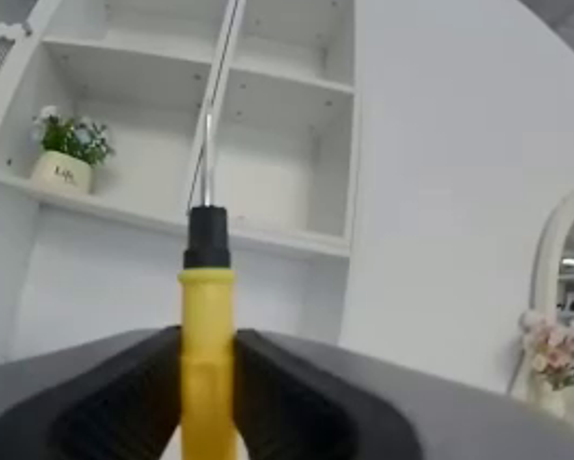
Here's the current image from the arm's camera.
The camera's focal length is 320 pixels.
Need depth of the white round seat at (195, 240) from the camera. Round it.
not in this picture
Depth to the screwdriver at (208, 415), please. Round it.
11cm
